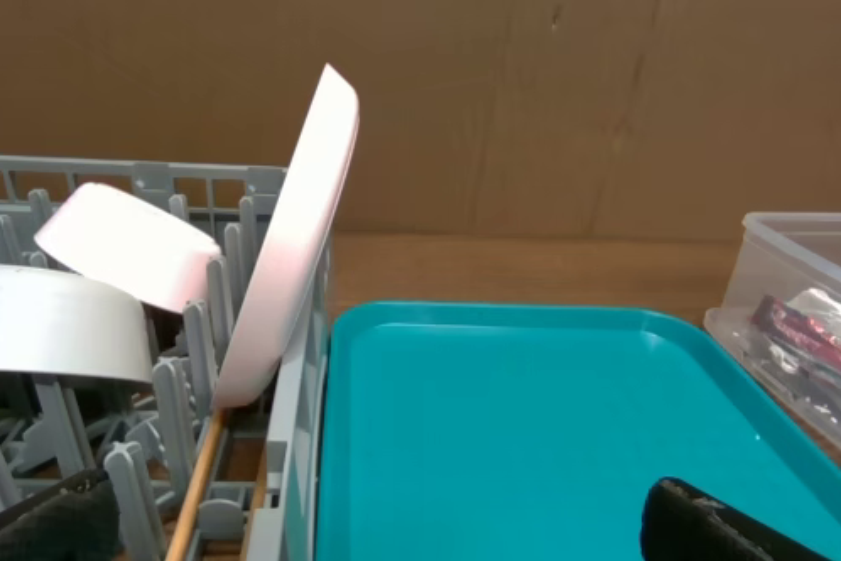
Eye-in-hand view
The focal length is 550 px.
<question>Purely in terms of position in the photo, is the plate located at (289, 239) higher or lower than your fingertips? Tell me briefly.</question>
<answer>In the photo, the plate located at (289, 239) appears higher than the fingertips.</answer>
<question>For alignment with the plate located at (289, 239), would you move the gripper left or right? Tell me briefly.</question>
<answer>Going by the photo, left.</answer>
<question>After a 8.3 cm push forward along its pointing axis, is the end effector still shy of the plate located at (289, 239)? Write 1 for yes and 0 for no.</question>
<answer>1</answer>
